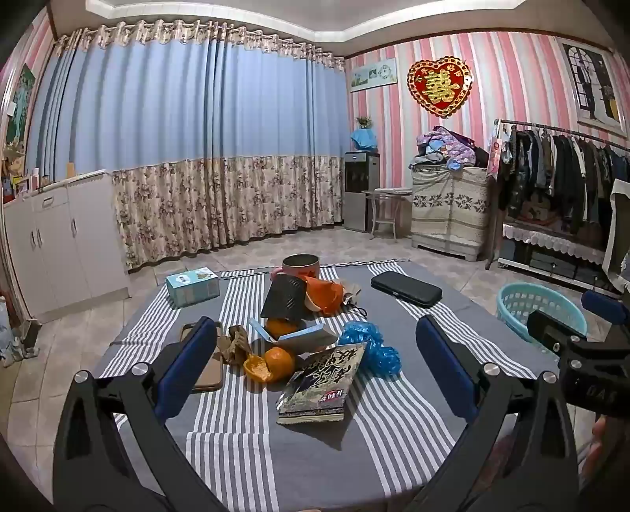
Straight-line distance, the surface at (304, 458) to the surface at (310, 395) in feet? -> 0.2 ft.
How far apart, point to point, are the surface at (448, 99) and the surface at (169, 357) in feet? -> 9.9 ft.
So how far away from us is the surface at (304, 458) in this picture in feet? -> 0.5 ft.
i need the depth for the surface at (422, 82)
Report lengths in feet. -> 7.0 ft.
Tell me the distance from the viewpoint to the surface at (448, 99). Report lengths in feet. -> 6.6 ft.
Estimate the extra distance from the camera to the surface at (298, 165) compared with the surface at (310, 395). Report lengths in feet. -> 8.4 ft.
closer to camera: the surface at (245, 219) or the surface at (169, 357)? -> The surface at (169, 357).
